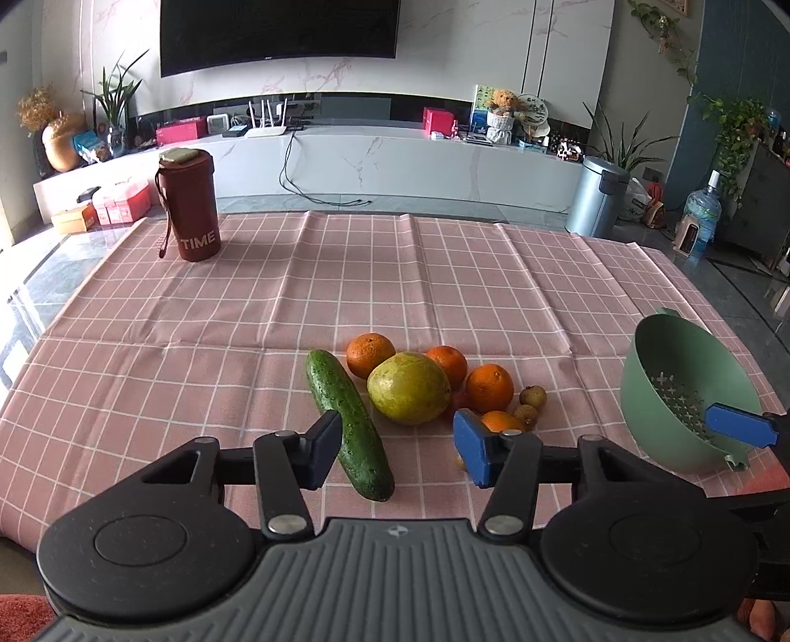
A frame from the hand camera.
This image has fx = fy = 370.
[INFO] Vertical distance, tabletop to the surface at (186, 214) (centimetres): 7.7
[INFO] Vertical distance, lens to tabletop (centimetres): 27.8
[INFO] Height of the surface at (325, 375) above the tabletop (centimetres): 3.4
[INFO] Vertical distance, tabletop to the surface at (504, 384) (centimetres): 3.4
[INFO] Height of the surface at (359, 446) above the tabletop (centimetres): 3.4
